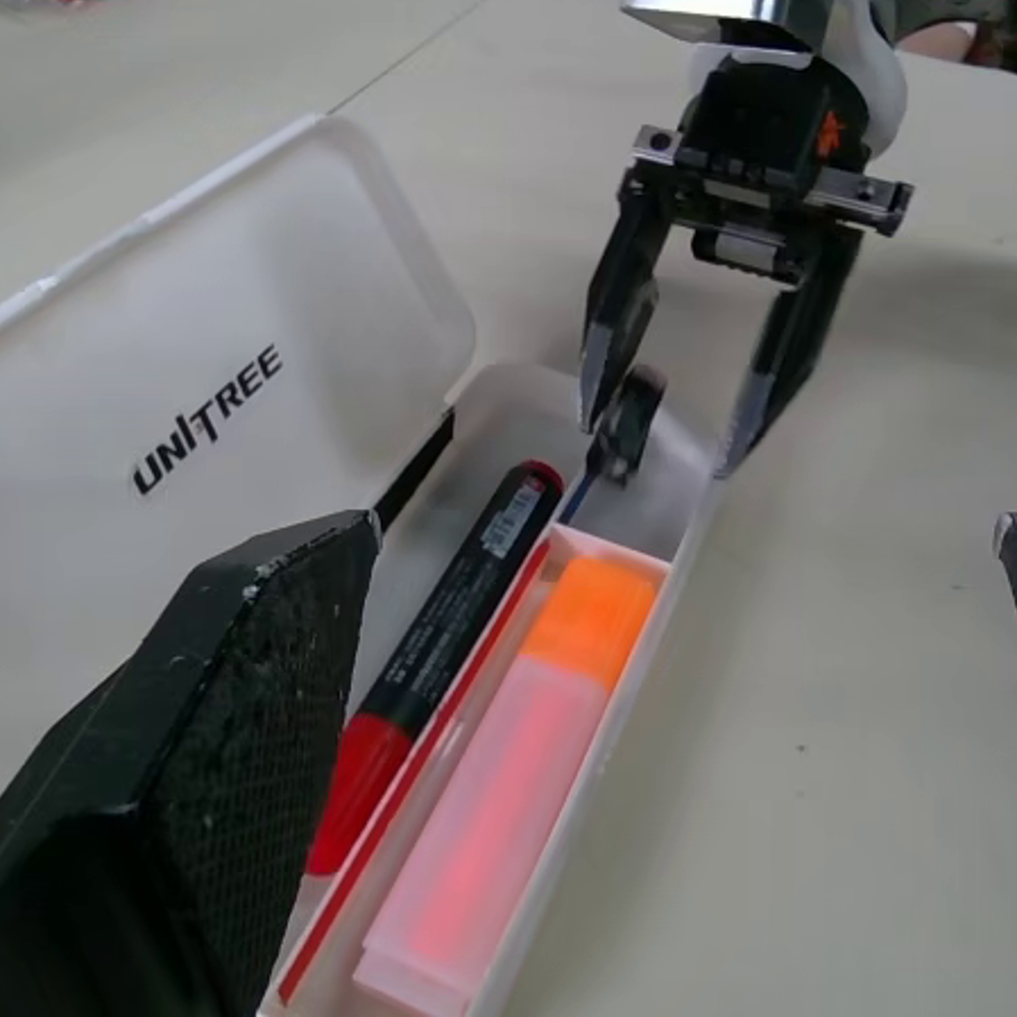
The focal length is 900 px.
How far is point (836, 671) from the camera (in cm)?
25.0
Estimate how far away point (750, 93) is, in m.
0.237
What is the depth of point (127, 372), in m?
0.200
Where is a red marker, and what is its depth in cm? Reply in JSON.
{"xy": [447, 630], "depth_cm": 22.6}
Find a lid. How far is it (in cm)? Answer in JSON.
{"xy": [225, 377], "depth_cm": 22.3}
